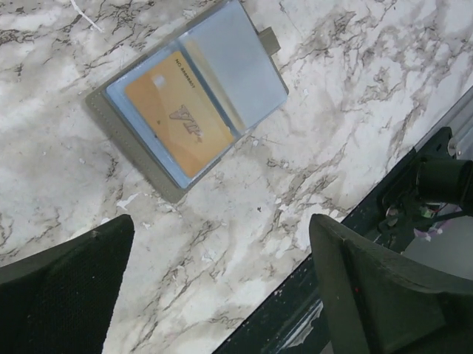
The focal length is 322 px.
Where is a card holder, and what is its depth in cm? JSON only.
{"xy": [241, 63], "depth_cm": 27.2}
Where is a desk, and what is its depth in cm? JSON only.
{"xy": [9, 147], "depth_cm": 20.2}
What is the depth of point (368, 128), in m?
0.400
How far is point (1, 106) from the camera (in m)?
0.197
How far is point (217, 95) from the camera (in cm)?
26.3
